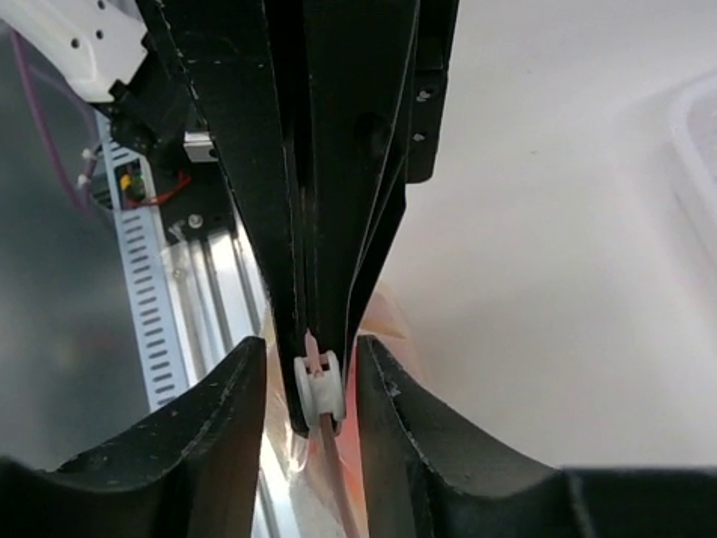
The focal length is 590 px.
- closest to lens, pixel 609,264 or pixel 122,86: pixel 122,86
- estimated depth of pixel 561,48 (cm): 58.8
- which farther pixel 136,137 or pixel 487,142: pixel 487,142
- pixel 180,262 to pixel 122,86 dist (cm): 17.9
